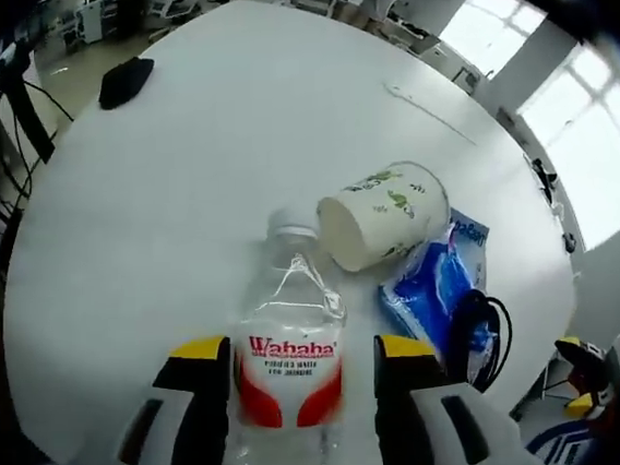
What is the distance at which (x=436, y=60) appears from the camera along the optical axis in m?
2.21

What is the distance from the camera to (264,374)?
79mm

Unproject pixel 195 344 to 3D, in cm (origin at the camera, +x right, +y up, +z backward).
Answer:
(-5.3, -5.2, -8.8)

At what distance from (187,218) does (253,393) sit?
122 mm

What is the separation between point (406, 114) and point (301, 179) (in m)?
0.27

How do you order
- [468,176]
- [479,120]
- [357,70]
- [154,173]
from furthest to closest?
1. [479,120]
2. [357,70]
3. [468,176]
4. [154,173]

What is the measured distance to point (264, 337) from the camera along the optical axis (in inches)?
3.39

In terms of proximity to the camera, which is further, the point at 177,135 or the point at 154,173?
the point at 177,135

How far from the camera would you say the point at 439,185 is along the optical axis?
147 millimetres

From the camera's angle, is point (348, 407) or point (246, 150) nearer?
point (348, 407)

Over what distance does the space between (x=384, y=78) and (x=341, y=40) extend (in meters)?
0.20

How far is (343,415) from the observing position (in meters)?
0.12

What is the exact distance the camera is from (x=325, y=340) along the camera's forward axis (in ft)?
0.30

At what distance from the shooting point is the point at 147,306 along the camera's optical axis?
0.377ft

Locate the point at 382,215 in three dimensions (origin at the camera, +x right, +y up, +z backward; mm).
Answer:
(43, 10, -131)

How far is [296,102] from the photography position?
242 mm

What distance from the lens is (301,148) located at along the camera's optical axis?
0.21 metres

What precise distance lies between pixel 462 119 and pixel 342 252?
2.038 ft

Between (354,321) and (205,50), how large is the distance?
0.41 metres

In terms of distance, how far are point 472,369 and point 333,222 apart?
18.5 cm

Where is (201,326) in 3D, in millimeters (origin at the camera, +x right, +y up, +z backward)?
(-67, -58, -123)

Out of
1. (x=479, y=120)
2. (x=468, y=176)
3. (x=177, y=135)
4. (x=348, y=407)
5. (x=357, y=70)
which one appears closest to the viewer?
(x=348, y=407)

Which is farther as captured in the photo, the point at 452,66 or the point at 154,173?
the point at 452,66
